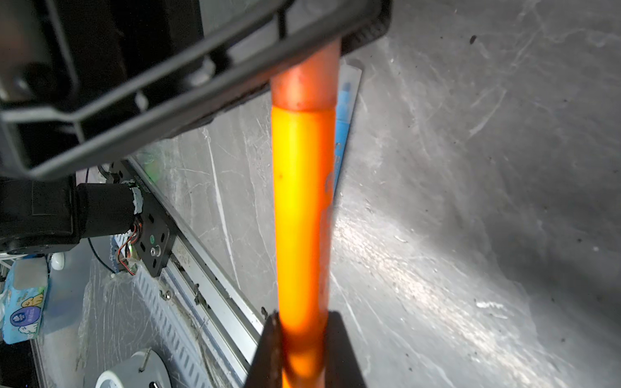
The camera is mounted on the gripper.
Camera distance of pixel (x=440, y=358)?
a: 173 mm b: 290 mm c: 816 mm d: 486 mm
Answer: a
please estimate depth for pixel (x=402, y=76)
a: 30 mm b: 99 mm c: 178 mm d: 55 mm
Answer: c
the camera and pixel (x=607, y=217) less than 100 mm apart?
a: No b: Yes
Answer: a
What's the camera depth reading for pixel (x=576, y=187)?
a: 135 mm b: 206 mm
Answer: a
